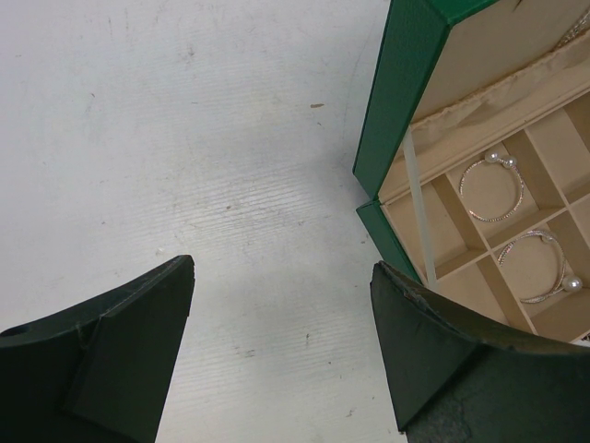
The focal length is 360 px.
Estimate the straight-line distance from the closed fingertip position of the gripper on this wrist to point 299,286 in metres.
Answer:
0.178

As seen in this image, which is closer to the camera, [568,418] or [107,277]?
[568,418]

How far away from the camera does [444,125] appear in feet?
0.742

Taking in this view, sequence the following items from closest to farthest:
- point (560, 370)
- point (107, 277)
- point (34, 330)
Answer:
point (560, 370), point (34, 330), point (107, 277)

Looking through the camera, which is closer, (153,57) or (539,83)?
(539,83)

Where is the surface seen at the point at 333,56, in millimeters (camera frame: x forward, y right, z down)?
(334, 37, -156)

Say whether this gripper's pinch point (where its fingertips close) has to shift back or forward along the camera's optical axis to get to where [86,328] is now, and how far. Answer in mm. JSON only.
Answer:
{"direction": "back", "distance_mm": 73}

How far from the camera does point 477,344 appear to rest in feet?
0.212

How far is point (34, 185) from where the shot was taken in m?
0.313

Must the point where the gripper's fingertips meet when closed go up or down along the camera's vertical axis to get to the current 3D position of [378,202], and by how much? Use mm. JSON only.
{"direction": "up", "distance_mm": 34}

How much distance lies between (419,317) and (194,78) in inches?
12.08

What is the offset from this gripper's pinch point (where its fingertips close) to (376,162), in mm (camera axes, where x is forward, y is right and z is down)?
(81, 58, -57)

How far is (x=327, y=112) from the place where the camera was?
332 millimetres

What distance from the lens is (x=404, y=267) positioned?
287mm

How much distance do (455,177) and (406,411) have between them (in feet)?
0.908

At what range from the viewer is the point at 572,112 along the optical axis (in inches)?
13.20

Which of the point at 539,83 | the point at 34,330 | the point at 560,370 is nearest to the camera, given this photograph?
the point at 560,370

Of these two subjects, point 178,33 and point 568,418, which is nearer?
point 568,418

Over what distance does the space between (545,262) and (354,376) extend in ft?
0.670

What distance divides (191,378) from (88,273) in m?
0.128

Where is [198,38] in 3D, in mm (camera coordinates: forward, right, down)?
(328, -86, -170)

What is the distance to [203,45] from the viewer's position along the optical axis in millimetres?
328

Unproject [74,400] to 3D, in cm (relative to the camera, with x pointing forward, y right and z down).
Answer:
(7.0, -4.3, 3.4)

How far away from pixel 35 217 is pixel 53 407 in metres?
0.308

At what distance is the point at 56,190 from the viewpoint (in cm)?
31.4

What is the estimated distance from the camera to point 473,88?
214 mm

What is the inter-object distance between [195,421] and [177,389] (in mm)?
32
